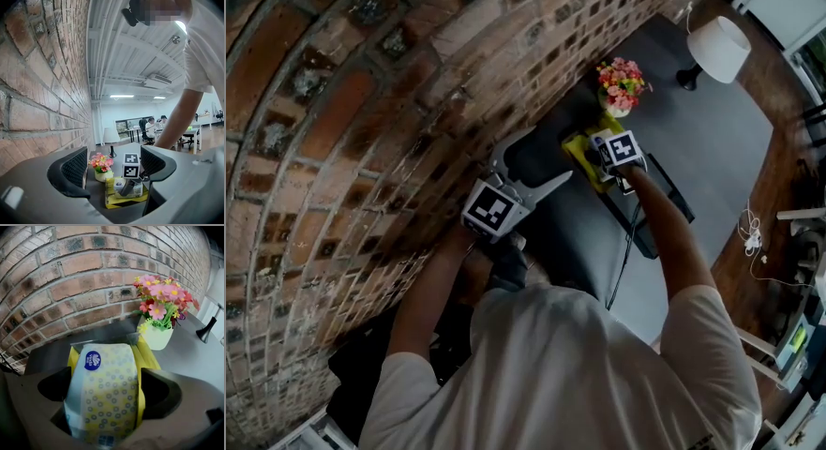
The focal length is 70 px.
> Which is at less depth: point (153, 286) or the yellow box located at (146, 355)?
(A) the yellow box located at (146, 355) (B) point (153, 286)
B
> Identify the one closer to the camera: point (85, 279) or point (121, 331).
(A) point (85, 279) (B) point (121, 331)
A
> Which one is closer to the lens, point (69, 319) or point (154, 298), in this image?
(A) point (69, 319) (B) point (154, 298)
B
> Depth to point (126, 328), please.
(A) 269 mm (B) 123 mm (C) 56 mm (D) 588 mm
A
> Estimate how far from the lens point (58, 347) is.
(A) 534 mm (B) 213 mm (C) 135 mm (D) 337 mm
B
